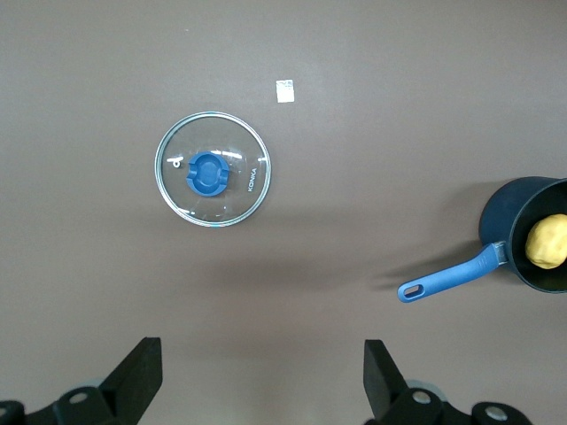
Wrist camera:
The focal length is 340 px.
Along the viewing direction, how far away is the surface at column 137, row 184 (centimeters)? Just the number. 51.7
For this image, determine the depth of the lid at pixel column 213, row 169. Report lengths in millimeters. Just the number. 472
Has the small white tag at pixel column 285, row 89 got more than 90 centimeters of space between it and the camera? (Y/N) N
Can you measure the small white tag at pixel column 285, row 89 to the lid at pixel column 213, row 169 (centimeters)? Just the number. 15.9
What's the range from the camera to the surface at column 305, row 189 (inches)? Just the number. 20.9
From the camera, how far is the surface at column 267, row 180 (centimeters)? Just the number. 51.6
